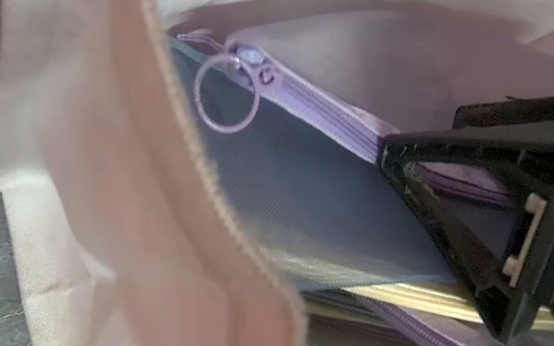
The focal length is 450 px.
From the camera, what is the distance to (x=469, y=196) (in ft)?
0.581

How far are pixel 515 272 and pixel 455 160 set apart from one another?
4.0 centimetres

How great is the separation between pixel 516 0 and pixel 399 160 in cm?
11.6

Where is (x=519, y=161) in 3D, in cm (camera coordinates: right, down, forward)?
(7.4, -0.3, 14.1)

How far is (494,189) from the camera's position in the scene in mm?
174

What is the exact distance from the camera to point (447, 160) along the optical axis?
0.162m

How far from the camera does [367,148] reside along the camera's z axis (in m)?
0.182

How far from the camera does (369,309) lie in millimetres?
179

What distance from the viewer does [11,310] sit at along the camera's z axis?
23.8cm

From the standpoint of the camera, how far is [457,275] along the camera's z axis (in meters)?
0.160

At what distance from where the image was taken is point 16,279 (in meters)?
0.242

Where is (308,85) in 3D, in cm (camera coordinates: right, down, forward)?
(1.2, -3.1, 17.5)
